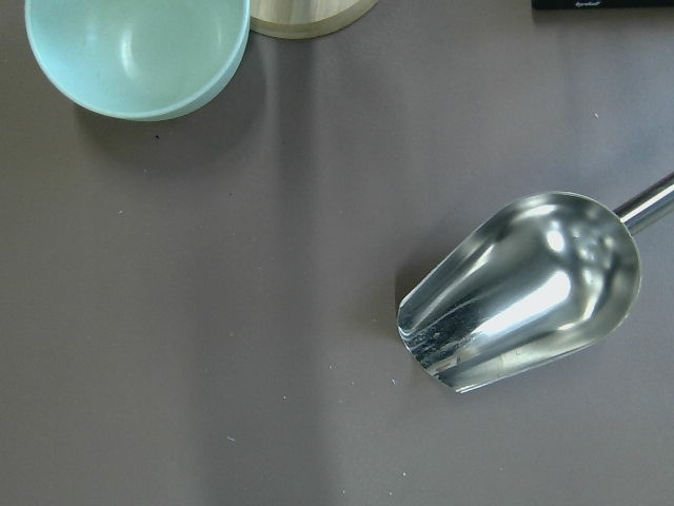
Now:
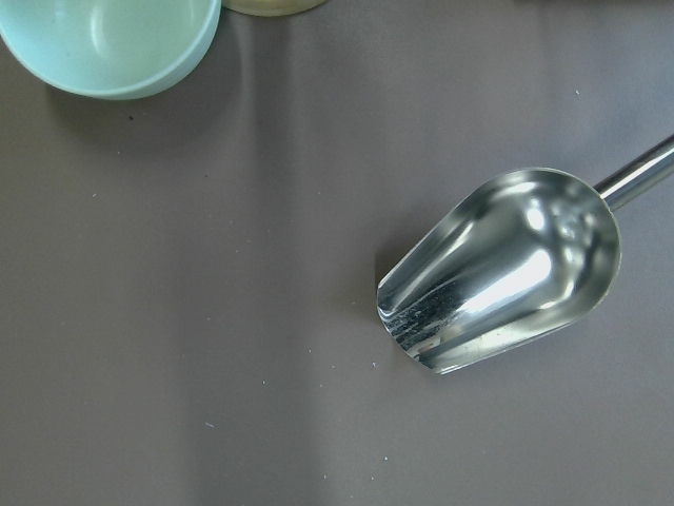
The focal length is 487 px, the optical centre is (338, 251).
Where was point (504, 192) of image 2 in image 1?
[525, 214]
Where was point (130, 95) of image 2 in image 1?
[160, 117]
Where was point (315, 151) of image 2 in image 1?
[337, 171]
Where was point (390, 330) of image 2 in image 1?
[410, 348]
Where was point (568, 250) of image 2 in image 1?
[587, 272]
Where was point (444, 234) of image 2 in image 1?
[466, 255]
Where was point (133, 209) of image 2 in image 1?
[158, 226]
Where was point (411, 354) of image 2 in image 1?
[431, 373]
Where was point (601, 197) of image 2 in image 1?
[621, 221]
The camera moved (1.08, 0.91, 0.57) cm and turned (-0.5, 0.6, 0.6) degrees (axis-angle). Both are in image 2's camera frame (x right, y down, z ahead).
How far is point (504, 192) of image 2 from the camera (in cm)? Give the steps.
In image 1: (525, 214)
Lens distortion: small
With the camera's turn undone = (525, 214) rotated by (0.5, -0.6, -0.6) degrees = (519, 208)
Parallax in y = 208 − 192 = 16 px
Pixels from centre = 208 − 251 = -43 px
Depth = (focal length × move down − pixels from centre × move ahead) ÷ parallax = (487 × 0.91 − (-43) × 0.57) ÷ 16 = (443.17 − (-24.51)) ÷ 16 = 467.68 ÷ 16 = 29.2 cm
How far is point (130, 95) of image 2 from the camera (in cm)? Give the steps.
In image 1: (160, 117)
Lens distortion: small
With the camera's turn undone = (160, 117) rotated by (0.5, -0.6, -0.6) degrees = (152, 114)
Parallax in x = 152 − 130 = 22 px
Pixels from centre = 152 − 338 = -186 px
Depth = (focal length × move right − pixels from centre × move ahead) ÷ parallax = (487 × 1.08 − (-186) × 0.57) ÷ 22 = (525.96 − (-106.02)) ÷ 22 = 631.98 ÷ 22 = 28.7 cm
